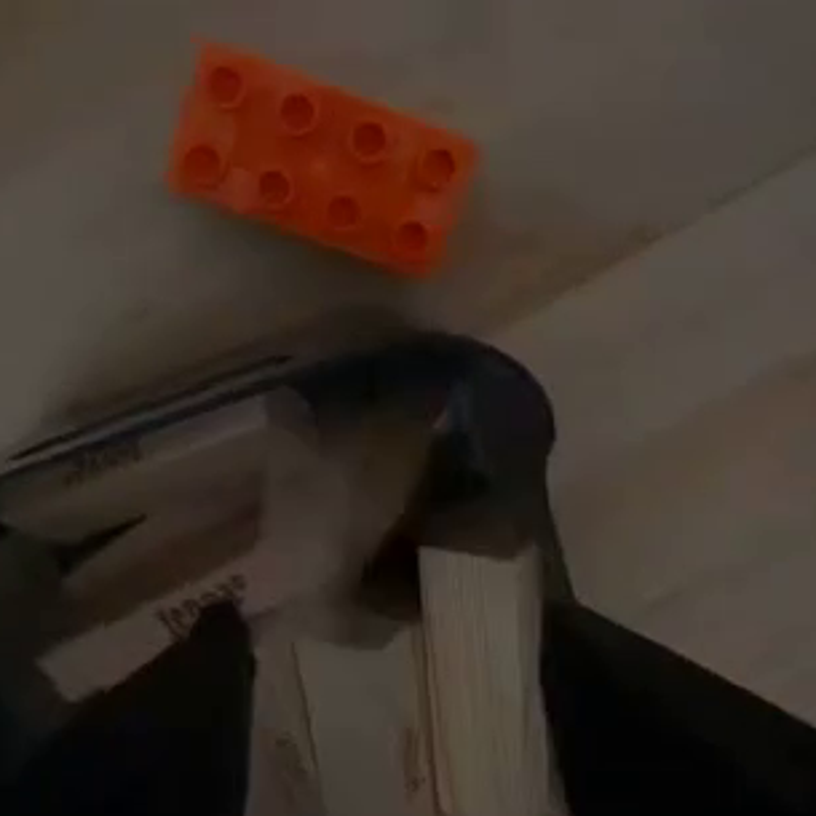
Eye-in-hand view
Looking at the picture, what's the actual width of the orange brick in centimetres?
For the orange brick, the width is 3.1 cm.
what length is the orange brick
In centimetres, please.
The physical length of the orange brick comes to roughly 6.5 cm.
